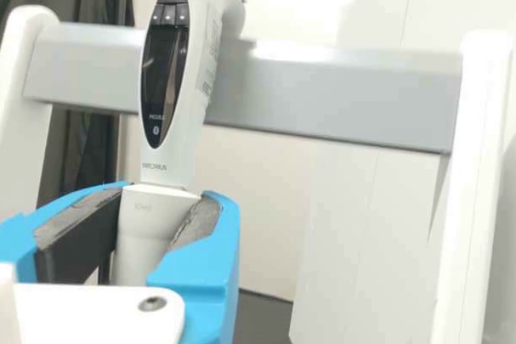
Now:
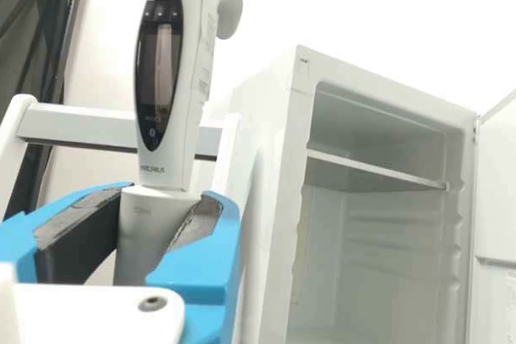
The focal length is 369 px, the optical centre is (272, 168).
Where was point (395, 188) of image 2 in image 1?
out of view
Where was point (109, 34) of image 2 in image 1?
out of view
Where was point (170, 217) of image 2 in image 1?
moved
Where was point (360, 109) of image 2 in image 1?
out of view
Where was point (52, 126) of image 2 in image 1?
[84, 76]
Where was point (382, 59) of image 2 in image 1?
out of view
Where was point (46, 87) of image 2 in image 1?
out of view
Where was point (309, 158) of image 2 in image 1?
out of view
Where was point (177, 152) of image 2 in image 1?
moved
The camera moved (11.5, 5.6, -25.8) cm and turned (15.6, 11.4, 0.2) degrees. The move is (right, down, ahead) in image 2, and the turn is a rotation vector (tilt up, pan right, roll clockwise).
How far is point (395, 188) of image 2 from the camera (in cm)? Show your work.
In image 1: out of view, so can't triangulate
Depth ≈ 63.6 cm
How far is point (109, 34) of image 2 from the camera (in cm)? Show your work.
In image 1: out of view, so can't triangulate
Depth ≈ 136.4 cm
